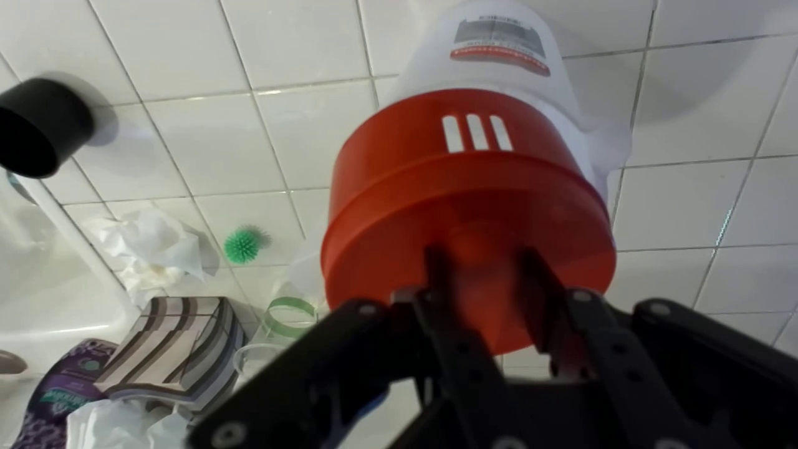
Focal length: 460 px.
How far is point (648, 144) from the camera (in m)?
0.42
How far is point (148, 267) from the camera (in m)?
0.55
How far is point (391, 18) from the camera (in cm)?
36.6
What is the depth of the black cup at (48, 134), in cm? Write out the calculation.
Physical span ≈ 9.1 cm
Endpoints: (48, 78), (48, 177)
Span in pixels = 177 - 78 = 99 px
Depth = focal length · physical span / span in pixels = 460 · 9.1 / 99 = 42.3 cm
